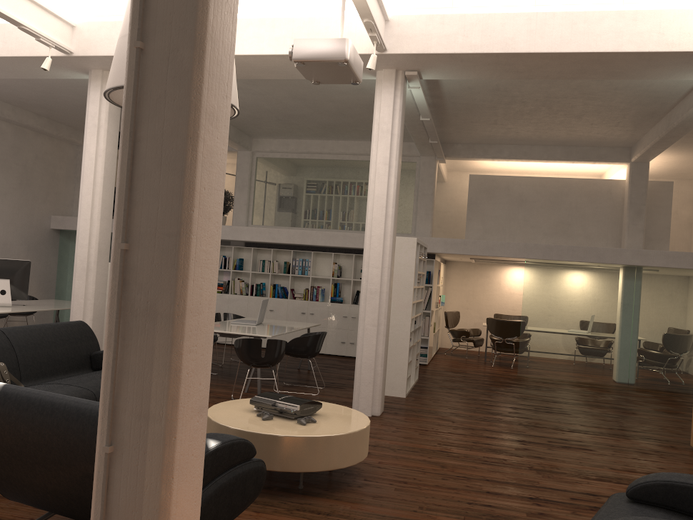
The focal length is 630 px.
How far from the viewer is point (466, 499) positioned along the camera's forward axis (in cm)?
587

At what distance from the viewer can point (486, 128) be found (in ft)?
44.6

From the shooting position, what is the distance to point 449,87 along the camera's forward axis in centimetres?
1092

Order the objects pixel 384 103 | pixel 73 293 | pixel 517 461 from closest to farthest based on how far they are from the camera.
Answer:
pixel 517 461, pixel 384 103, pixel 73 293

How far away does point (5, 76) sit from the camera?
1094 cm

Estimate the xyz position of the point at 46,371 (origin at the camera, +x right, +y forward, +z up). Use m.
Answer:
(-3.51, 7.34, -1.30)

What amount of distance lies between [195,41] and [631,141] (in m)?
13.0

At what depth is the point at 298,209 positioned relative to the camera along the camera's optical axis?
16.3m

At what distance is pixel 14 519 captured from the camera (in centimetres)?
469

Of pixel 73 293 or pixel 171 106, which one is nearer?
pixel 171 106

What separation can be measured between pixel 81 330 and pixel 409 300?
5.15 meters

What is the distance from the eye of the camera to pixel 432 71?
9145 millimetres

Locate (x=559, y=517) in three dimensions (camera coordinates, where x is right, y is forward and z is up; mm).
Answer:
(1876, 5591, -2273)

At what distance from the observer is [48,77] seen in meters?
10.8

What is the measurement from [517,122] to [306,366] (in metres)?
6.64

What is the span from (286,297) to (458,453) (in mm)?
8726

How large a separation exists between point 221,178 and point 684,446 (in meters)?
8.07

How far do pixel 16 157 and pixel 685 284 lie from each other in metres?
15.6

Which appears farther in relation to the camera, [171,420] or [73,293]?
[73,293]

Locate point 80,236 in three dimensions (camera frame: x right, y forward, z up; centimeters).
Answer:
(-428, 1014, 37)

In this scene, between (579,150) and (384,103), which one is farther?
(579,150)

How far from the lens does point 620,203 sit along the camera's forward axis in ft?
49.1

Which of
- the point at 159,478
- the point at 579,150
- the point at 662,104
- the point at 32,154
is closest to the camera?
the point at 159,478
